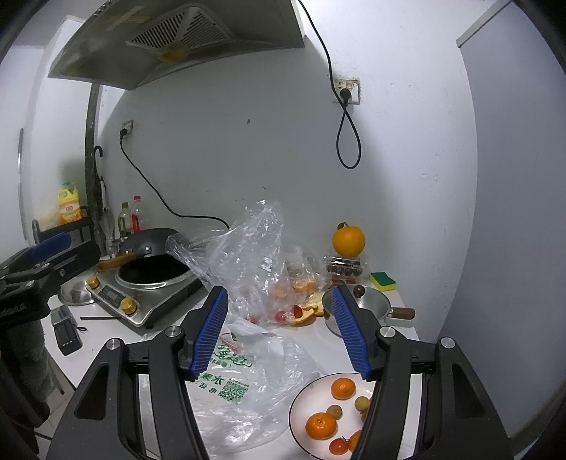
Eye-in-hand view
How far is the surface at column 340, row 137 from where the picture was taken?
63.3 cm, roughly.
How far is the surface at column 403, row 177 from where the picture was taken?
61.5 cm, roughly.
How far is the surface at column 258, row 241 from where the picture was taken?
49.3 cm, roughly.
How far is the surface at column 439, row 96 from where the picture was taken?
49.7 cm, roughly.
